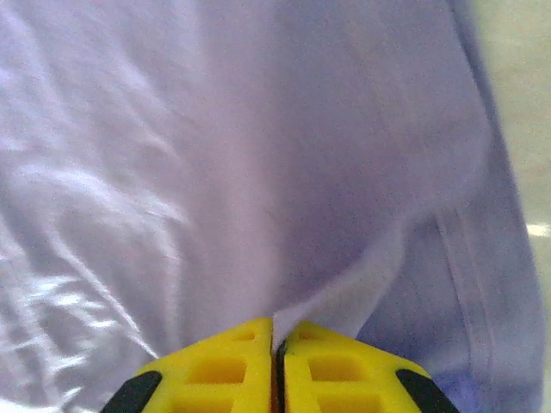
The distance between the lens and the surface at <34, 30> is 123 millimeters.
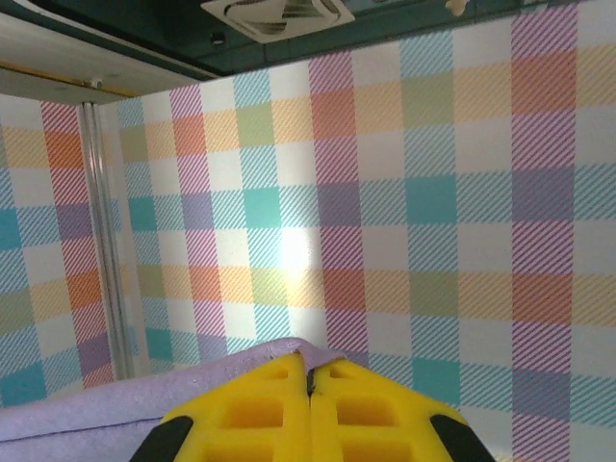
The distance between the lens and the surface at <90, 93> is 3521 millimeters.
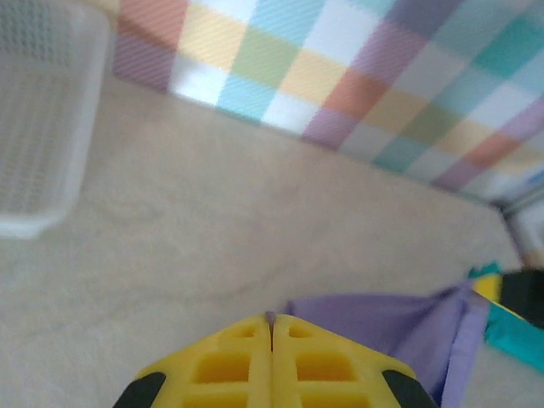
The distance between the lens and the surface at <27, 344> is 330 millimeters.
